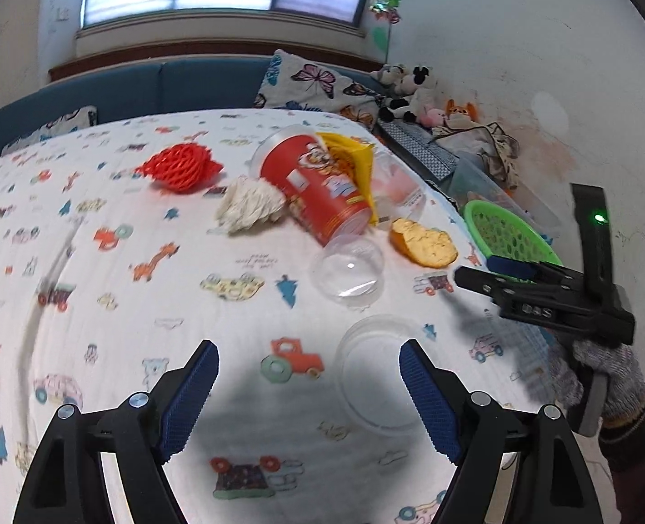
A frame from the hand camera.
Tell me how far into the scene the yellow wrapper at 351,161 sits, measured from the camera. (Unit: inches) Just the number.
10.2
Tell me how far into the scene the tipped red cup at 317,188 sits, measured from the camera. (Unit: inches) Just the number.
9.6
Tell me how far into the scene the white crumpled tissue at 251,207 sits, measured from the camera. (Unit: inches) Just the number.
9.4
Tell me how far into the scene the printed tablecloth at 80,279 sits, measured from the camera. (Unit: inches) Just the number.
7.1
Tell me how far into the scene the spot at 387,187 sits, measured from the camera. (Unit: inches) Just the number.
12.2
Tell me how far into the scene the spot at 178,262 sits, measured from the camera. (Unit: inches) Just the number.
8.7
